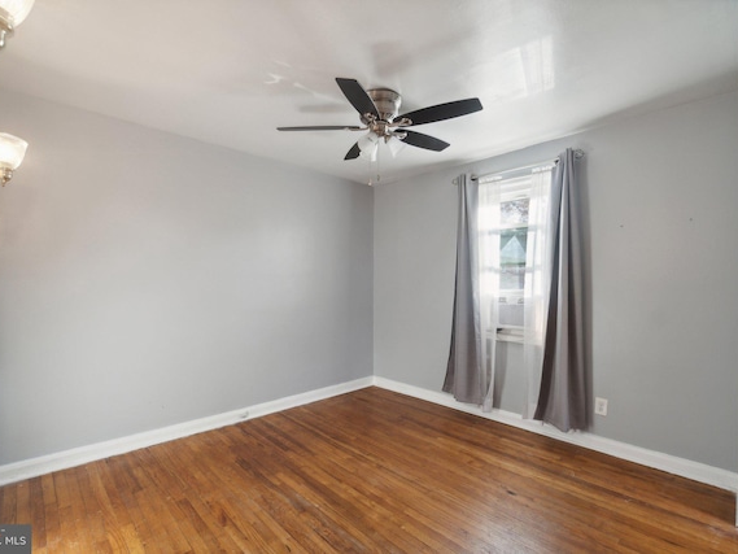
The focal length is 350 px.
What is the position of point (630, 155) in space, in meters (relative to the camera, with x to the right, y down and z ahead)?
(1.94, -0.90, 2.70)

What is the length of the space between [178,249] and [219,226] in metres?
0.42

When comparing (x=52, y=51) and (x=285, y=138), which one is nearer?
(x=52, y=51)

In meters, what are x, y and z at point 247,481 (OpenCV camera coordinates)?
(-0.80, 1.35, 2.30)

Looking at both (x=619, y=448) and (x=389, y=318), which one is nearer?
(x=619, y=448)

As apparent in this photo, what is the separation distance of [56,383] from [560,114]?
4.03m

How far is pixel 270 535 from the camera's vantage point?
1.83 m

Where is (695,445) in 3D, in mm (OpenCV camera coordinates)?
(2175, 1124, 2446)

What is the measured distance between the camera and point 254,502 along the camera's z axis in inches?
82.4

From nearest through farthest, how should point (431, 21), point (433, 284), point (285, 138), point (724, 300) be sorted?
point (431, 21) → point (724, 300) → point (285, 138) → point (433, 284)

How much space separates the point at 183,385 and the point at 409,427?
2.01 m

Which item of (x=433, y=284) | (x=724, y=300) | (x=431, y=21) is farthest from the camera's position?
(x=433, y=284)

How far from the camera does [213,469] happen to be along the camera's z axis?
245 cm

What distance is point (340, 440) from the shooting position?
9.64ft

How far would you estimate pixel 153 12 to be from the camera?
1562 mm

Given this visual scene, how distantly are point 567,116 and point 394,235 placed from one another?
213cm

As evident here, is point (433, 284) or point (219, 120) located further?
point (433, 284)

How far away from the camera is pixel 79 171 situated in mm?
2452

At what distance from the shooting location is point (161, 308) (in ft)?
9.28

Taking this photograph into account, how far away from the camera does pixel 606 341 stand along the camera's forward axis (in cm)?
280

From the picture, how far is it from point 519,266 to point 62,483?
3815mm

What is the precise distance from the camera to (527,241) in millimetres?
3183

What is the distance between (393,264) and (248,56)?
2824mm
